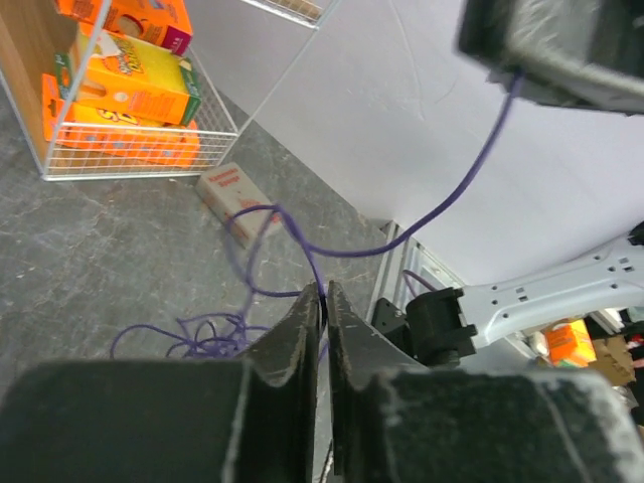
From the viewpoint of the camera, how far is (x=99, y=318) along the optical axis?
0.35 m

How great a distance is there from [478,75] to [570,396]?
0.64 m

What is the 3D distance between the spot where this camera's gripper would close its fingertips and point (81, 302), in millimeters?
301

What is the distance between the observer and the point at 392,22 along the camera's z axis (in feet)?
1.84

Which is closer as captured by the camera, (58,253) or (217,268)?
(58,253)

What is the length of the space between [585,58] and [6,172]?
0.46 metres

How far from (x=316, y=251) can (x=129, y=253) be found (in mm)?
268

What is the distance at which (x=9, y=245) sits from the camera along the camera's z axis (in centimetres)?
34.0

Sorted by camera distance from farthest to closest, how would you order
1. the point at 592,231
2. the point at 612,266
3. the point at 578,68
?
the point at 592,231, the point at 612,266, the point at 578,68

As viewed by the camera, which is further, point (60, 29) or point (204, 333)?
point (60, 29)

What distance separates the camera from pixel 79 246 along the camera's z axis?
1.237 ft

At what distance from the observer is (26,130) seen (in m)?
0.40

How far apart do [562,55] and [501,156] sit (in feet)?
2.06

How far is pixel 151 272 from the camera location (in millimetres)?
409

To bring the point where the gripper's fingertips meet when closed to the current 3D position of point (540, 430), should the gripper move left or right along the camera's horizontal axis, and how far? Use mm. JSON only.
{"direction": "right", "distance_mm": 19}

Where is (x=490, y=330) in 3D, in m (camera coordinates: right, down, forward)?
(0.178, 0.096, 0.430)

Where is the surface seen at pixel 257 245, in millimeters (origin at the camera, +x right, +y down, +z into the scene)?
(-93, 3, 516)

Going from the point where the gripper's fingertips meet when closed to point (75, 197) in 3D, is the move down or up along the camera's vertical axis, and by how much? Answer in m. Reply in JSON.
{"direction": "up", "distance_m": 0.065}

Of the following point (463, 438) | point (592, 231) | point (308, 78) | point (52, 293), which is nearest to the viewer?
point (463, 438)

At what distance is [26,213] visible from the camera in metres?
0.36

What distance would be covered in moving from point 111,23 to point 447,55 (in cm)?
43.7

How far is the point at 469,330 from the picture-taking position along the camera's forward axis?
0.43 metres

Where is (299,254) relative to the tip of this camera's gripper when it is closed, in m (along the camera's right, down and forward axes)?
(-0.039, -0.003, 0.419)

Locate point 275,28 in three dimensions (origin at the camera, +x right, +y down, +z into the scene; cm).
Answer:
(-8.2, -33.1, 60.6)

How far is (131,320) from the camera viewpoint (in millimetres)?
371

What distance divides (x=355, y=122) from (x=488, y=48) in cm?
60.5

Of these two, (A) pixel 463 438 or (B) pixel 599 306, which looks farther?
(B) pixel 599 306
